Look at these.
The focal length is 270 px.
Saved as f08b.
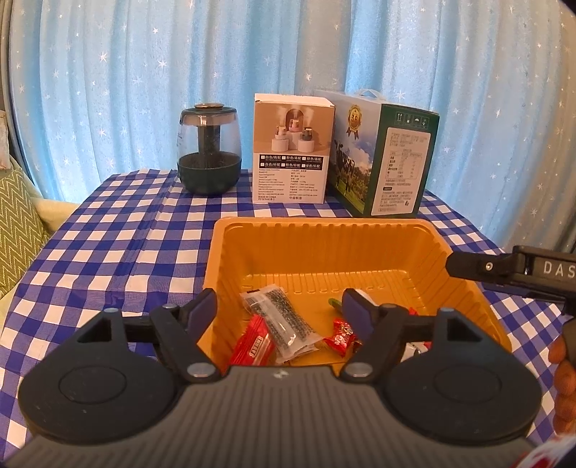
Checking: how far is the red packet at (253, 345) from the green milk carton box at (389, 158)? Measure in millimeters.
341 mm.
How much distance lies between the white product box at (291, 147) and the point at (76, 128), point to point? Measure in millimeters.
898 mm.
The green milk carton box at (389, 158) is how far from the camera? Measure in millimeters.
387 mm.
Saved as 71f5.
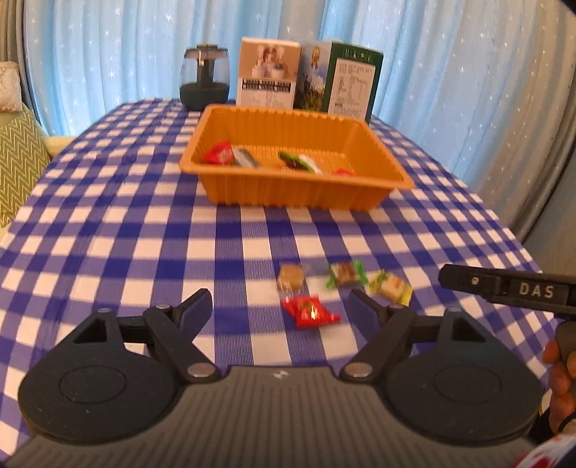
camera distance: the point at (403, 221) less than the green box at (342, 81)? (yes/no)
Yes.
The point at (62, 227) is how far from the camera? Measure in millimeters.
248 mm.
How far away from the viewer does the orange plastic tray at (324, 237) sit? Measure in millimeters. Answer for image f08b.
309 mm.
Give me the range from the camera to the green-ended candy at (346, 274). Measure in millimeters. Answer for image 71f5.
243 mm.
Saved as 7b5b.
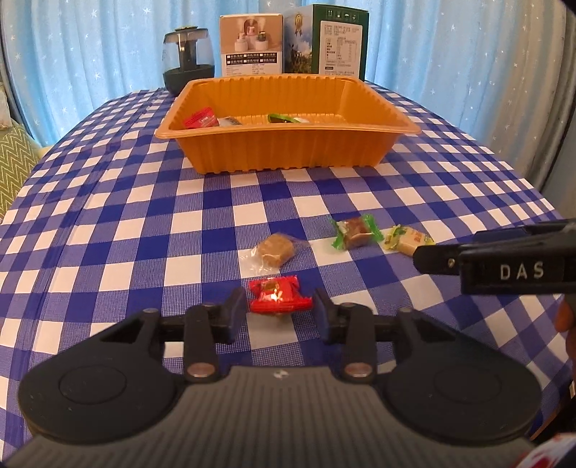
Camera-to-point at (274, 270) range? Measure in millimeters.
191 mm.
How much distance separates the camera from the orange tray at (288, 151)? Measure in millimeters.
270 mm.
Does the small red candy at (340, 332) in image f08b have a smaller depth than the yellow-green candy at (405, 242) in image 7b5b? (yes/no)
No.
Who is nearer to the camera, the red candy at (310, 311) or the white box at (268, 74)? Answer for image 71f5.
The red candy.
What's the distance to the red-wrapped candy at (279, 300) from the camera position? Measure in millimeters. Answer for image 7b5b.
143 mm.
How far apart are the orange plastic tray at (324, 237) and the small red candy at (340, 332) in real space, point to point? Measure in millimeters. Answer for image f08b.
115 mm.
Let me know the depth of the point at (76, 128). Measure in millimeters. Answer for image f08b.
758 mm.
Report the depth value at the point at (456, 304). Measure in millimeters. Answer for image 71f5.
239 mm.
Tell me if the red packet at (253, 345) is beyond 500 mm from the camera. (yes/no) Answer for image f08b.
No.
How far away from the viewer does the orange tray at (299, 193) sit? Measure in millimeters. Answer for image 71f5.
310 mm.
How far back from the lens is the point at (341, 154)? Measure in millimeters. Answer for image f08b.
482 mm.
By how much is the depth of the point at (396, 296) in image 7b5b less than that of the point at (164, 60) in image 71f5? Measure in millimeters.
594 mm.
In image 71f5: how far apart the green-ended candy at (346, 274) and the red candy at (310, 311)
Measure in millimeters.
62 mm.
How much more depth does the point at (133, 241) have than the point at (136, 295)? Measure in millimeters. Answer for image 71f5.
48 mm.
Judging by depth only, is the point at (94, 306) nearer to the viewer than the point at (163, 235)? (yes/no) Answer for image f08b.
Yes.
